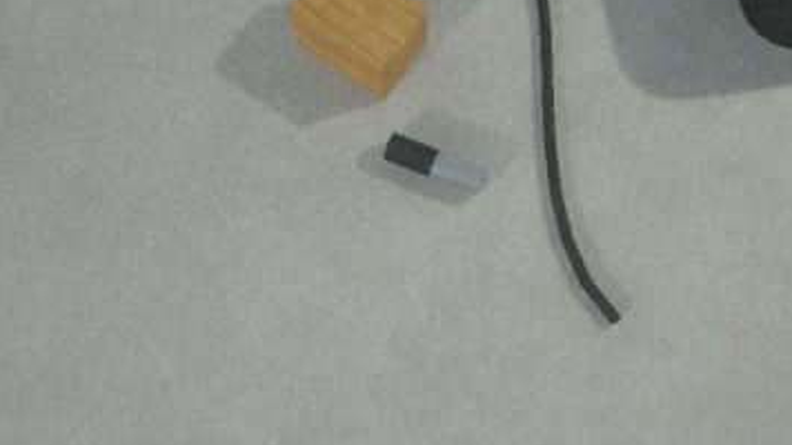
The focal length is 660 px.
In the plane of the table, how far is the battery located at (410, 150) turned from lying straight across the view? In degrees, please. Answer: 22
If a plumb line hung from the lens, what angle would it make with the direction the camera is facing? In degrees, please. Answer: 11
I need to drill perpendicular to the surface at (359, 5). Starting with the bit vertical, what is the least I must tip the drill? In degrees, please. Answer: 0
